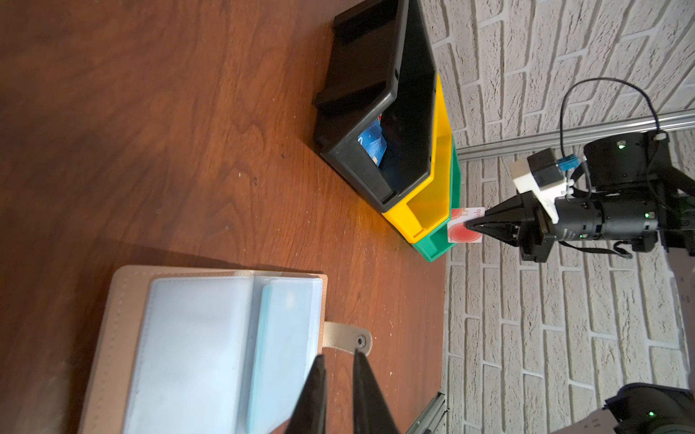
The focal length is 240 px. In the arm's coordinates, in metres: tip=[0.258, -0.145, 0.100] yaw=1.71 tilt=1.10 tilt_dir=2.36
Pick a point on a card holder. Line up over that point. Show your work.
Card holder: at (124, 319)
Going straight down, the gripper lands at: (217, 323)
Offset right in the picture ≈ -0.043 m
Offset up in the picture ≈ 0.011 m
Picture right, in the arm's axes = (cos(yaw), sin(yaw)) = (cos(1.71), sin(1.71)) = (-0.139, 0.990)
Picture up, in the arm's axes = (-sin(yaw), cos(yaw)) = (-0.990, -0.139)
Move = offset right × picture right + offset up × picture up = -0.043 × (-0.139, 0.990) + 0.011 × (-0.990, -0.139) = (-0.005, -0.044) m
Goal = tip + move = (0.258, -0.145) + (-0.005, -0.044) = (0.253, -0.189) m
Distance to move = √((-0.005)² + (-0.044)²) = 0.044 m
Lined up before moving (within 0.02 m)? 0.044 ≥ 0.02, so no
